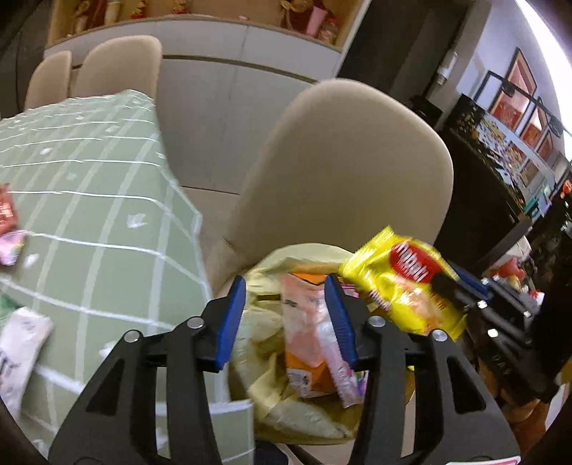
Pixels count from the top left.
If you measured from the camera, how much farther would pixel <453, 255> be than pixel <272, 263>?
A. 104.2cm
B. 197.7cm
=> A
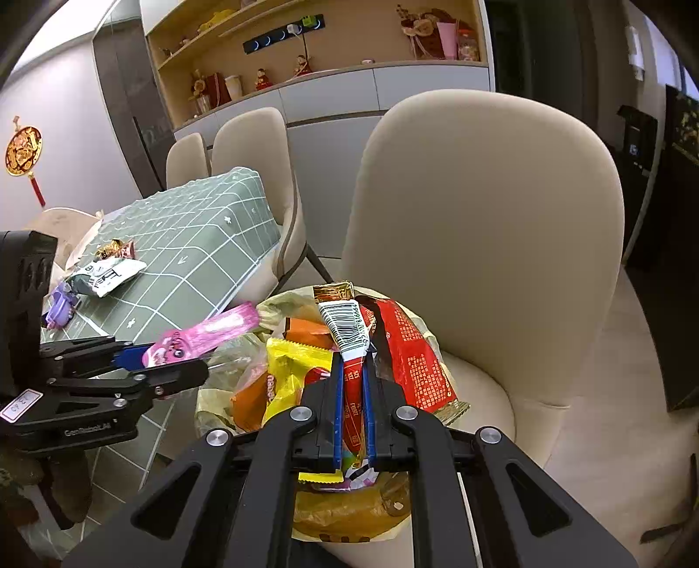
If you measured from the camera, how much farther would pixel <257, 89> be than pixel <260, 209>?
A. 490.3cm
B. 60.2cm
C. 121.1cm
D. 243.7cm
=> B
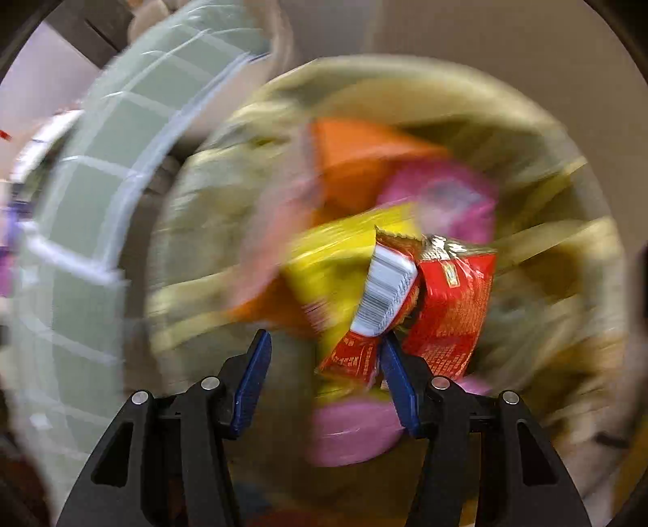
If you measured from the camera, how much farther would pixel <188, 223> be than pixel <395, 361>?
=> 2.4cm
